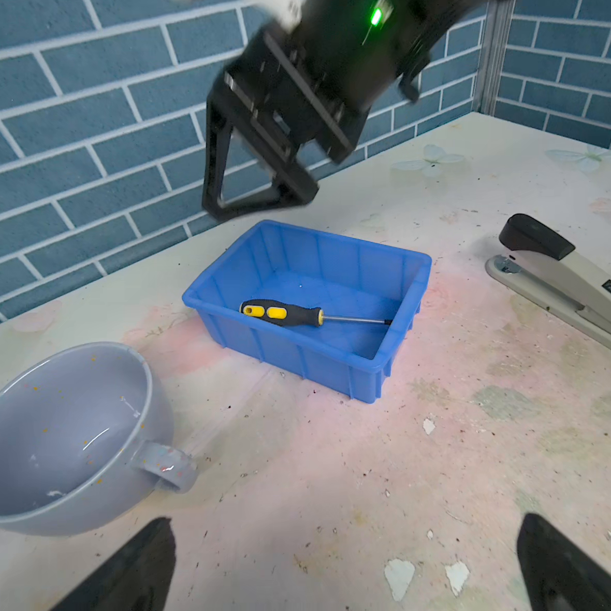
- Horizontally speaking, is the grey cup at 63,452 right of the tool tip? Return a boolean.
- False
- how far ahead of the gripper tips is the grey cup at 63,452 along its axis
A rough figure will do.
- 6 inches.
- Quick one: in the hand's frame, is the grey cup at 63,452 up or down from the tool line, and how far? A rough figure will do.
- Down by 5 inches.
